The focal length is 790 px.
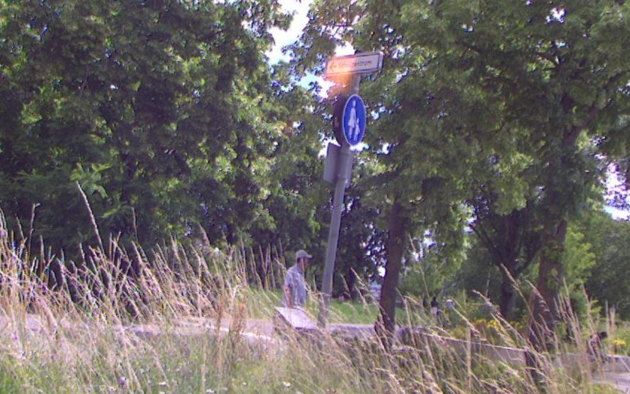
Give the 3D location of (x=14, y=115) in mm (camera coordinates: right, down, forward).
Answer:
(-6641, -1739, 16986)

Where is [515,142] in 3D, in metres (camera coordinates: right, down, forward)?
(3.90, -1.01, 16.27)

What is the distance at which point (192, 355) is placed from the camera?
529 cm

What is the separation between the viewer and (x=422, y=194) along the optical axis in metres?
14.8

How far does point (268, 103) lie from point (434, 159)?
81.0ft

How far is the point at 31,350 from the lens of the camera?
5069mm

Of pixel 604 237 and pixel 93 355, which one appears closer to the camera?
pixel 93 355

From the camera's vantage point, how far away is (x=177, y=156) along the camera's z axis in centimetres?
1890

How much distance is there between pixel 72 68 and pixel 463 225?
30.5 ft

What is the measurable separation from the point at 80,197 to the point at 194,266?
225 inches

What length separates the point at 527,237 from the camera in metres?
28.4

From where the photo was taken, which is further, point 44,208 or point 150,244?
point 150,244

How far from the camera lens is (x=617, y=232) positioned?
258ft

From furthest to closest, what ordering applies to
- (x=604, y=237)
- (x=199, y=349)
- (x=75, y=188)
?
1. (x=604, y=237)
2. (x=75, y=188)
3. (x=199, y=349)

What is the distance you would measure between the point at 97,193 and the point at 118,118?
2687 millimetres

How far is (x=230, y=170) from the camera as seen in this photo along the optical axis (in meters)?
20.7

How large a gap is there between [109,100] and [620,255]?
64.5m

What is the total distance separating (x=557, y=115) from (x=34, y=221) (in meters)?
12.3

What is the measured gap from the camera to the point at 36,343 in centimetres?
498

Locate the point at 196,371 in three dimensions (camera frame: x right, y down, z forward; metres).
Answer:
(-0.82, 1.17, 5.36)

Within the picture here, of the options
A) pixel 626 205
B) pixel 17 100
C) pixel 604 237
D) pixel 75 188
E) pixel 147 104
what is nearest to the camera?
pixel 75 188

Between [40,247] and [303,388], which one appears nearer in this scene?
[303,388]

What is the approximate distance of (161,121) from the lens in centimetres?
1848
